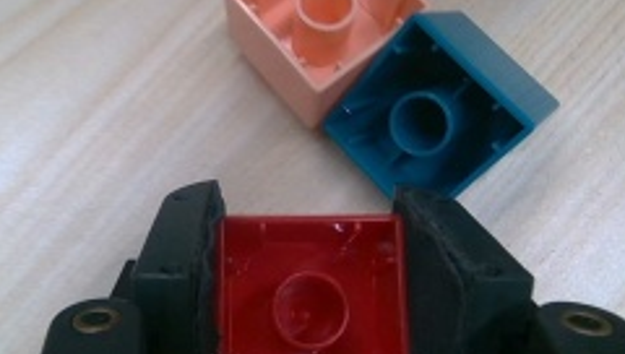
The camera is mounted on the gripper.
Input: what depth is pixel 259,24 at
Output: Approximately 4.6 in.
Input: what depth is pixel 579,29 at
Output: Approximately 5.9 in.
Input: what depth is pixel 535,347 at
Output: Approximately 2.8 in.
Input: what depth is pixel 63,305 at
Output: Approximately 4.7 in.
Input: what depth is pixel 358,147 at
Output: Approximately 5.1 in.
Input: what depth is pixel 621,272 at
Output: Approximately 5.2 in.
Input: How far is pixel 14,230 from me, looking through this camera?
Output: Approximately 4.9 in.
